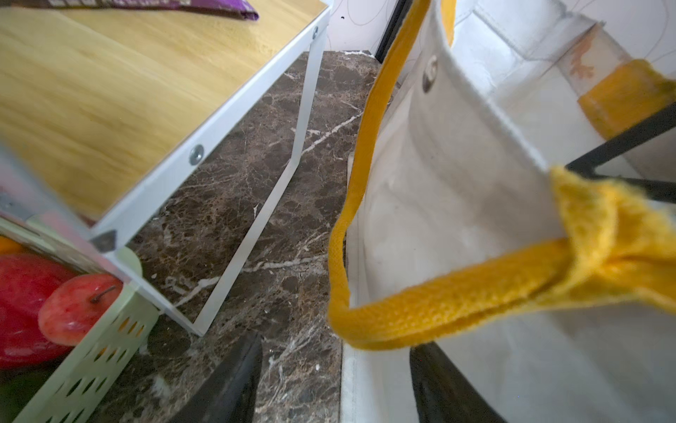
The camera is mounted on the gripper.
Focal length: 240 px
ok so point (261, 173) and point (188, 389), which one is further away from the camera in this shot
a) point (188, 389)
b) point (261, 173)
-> b)
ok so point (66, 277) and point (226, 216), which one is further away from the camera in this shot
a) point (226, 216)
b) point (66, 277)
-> a)
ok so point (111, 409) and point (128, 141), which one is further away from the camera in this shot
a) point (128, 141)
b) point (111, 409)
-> b)
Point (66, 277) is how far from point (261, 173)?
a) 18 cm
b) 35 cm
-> a)
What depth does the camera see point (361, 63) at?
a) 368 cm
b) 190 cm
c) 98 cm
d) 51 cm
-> d)
